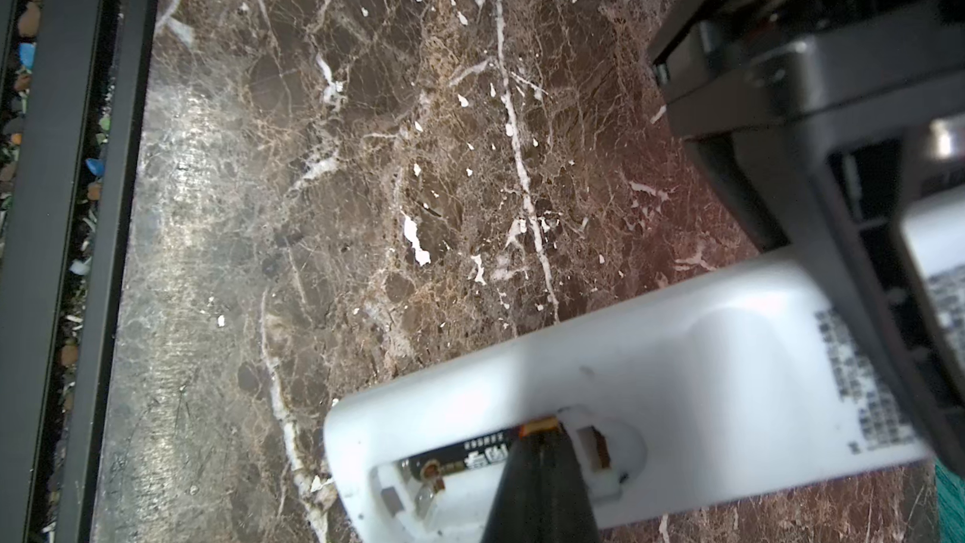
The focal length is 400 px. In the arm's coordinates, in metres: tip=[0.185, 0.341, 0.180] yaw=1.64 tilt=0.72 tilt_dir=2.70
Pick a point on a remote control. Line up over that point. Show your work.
Remote control: pixel (681, 374)
Going straight down, the gripper lands at: (424, 355)
Error right in the picture ≈ 0.025 m
Error up in the picture ≈ 0.019 m (measured in the arm's xy plane; from this camera angle, the point appears below the landing spot)
Picture right, in the arm's axes = (cos(yaw), sin(yaw)) = (cos(1.64), sin(1.64)) = (-0.069, 0.998)
Picture up, in the arm's axes = (-sin(yaw), cos(yaw)) = (-0.998, -0.069)
Move = error right × picture right + error up × picture up = 0.025 × (-0.069, 0.998) + 0.019 × (-0.998, -0.069) = (-0.021, 0.024) m
Goal = tip + move = (0.185, 0.341) + (-0.021, 0.024) = (0.164, 0.365) m
Length of the move = √((-0.021)² + 0.024²) = 0.032 m
Already lined up (within 0.02 m)? 0.032 ≥ 0.02, so no
